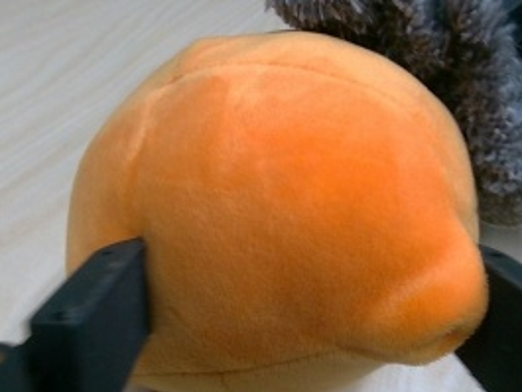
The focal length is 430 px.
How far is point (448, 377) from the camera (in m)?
0.173
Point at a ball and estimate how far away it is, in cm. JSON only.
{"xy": [278, 211], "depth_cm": 7.4}
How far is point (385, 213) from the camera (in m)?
0.071
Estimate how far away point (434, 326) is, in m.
0.072
